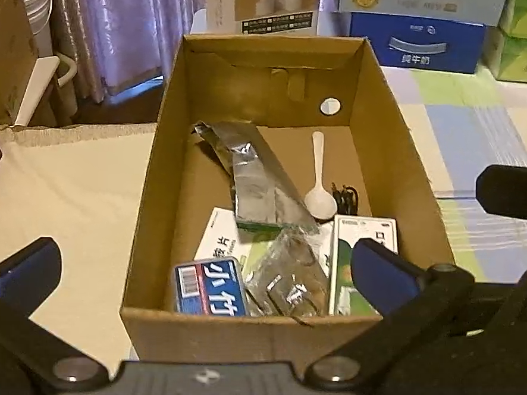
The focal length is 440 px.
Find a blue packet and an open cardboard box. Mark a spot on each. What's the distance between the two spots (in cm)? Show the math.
Blue packet: at (211, 287), depth: about 32.5 cm
Open cardboard box: at (151, 183), depth: about 33.6 cm
Gap in the image plane: about 9.2 cm
Depth gap = 33.6 - 32.5 = 1.1 cm
Straight-line distance = sqrt(gap in the image plane^2 + depth gap^2) = sqrt(9.2^2 + 1.1^2) = 9.3 cm
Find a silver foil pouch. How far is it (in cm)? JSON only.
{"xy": [264, 183], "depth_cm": 40.9}
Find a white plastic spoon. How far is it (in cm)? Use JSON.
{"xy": [318, 193], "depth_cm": 45.8}
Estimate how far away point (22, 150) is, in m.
0.957
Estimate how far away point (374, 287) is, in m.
0.115
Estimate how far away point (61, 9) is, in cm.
160.5
